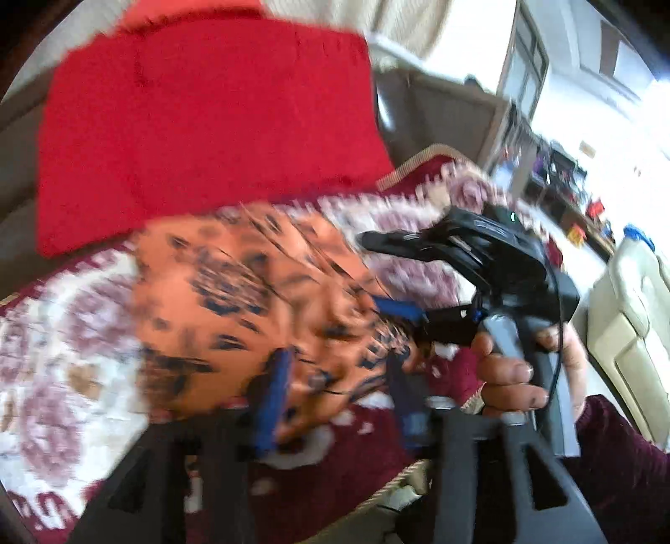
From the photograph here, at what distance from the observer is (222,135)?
1.396 feet

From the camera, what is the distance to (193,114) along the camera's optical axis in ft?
1.237

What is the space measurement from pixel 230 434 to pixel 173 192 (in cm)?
47.9

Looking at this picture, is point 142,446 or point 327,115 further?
point 327,115

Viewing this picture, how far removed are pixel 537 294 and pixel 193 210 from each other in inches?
21.03

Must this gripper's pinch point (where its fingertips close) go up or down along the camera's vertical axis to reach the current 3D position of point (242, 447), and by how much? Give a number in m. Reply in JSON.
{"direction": "down", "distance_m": 0.026}

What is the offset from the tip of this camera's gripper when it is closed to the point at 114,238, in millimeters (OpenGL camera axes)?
(-408, 124, -213)

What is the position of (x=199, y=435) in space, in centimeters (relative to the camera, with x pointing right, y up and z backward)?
(-5.2, -5.7, -7.7)

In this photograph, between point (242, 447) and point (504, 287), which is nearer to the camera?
point (242, 447)

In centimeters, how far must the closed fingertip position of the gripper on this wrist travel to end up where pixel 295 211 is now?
39.6

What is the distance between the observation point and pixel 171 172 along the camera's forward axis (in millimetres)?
388

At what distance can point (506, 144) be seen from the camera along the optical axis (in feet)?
2.570

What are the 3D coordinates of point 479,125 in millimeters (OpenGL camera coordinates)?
(568, 627, -736)

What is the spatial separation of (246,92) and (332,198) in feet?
1.055

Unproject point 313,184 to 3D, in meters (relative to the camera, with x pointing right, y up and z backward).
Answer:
(-0.047, 0.239, -0.571)

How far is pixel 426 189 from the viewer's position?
67.4 cm

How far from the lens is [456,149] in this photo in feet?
2.767

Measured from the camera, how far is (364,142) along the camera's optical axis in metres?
0.628

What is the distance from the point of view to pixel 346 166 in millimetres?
614

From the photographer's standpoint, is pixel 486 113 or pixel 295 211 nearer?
pixel 295 211

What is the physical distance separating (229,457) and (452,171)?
2.651 feet

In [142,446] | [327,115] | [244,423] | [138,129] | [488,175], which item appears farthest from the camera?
[488,175]

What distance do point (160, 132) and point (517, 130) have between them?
4.188ft

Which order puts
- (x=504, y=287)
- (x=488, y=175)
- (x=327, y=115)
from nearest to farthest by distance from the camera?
(x=504, y=287)
(x=327, y=115)
(x=488, y=175)

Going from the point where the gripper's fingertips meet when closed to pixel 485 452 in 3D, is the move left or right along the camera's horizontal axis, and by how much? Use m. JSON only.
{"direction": "right", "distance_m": 0.049}

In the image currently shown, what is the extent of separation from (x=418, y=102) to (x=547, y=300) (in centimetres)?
105.7

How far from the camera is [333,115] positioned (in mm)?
556
